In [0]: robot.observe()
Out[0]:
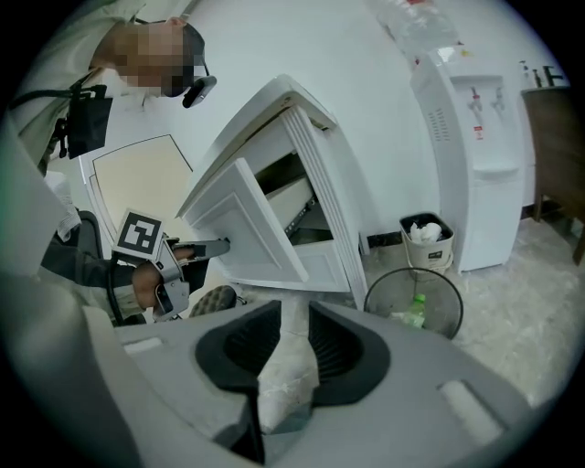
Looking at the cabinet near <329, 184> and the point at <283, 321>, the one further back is the point at <283, 321>.
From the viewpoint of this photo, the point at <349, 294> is 617 mm away.
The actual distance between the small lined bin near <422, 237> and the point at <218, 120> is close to 1437 mm.
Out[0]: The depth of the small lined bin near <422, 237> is 487 mm.
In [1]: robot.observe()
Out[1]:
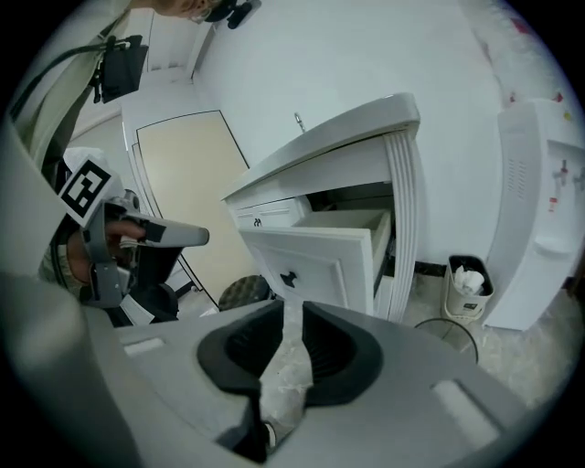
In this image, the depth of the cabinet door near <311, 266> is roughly 189 mm.
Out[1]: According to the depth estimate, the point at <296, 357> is 530 mm from the camera.
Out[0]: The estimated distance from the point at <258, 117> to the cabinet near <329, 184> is 222 mm.
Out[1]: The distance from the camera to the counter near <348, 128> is 197 mm.
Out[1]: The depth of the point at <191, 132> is 964 mm.
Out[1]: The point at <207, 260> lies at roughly 1008 mm from the camera.
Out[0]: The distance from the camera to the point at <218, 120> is 771 mm.
